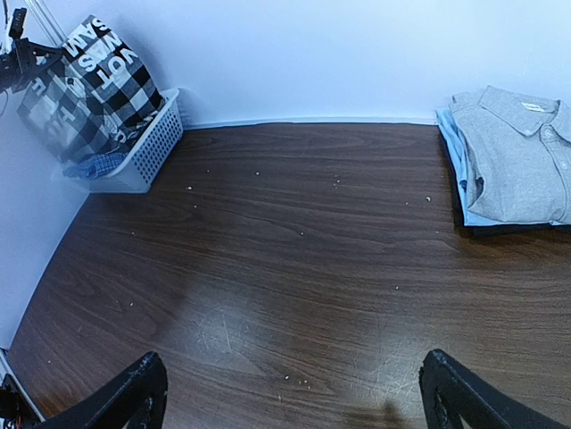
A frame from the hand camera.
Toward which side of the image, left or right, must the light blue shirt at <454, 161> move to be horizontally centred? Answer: left
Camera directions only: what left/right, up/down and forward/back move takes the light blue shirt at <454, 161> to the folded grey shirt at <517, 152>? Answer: right: 48 millimetres, then up: 2 millimetres, then back: 83 millimetres
